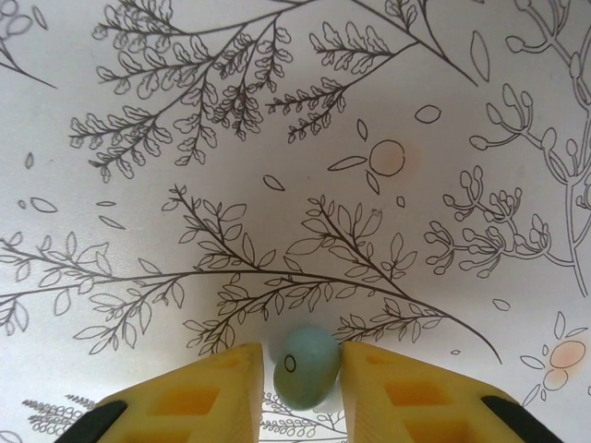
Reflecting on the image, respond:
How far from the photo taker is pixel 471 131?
0.288 ft

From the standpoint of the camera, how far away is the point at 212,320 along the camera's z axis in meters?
0.09

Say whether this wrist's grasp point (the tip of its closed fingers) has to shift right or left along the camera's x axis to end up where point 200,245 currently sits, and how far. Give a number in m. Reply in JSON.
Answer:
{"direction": "left", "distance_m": 0.024}

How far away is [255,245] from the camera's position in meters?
0.09

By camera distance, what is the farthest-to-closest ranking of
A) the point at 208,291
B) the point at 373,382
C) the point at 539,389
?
the point at 539,389 → the point at 208,291 → the point at 373,382

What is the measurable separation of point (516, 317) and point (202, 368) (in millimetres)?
92

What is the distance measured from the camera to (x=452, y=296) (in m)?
0.10

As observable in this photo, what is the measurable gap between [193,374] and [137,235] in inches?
1.31

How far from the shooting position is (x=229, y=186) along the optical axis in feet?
0.27

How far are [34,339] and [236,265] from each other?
0.170ft

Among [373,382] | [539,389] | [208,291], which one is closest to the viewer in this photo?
[373,382]

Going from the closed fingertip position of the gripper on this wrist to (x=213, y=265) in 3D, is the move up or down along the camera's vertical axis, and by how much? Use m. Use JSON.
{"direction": "up", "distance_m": 0.025}

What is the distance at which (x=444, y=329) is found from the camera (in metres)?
0.10

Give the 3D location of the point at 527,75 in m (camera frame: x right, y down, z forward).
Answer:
(0.055, -0.035, 0.086)

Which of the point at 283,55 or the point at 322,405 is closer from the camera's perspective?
the point at 283,55

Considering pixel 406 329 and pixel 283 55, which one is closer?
pixel 283 55

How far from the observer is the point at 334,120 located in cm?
8.2

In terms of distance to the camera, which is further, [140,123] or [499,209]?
[499,209]

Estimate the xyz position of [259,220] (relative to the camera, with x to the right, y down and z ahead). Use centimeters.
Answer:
(-0.9, 0.0, 8.6)

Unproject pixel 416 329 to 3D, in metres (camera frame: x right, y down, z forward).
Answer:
(0.034, 0.031, 0.104)

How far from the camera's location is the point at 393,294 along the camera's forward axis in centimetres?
9.9

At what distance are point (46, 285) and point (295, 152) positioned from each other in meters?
0.07

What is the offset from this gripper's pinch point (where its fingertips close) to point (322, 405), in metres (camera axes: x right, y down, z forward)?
(0.006, 0.019, 0.013)

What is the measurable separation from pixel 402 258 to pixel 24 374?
0.10m

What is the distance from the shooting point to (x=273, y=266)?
9.0cm

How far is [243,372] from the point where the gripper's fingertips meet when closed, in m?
0.02

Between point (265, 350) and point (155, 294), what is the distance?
0.03 meters
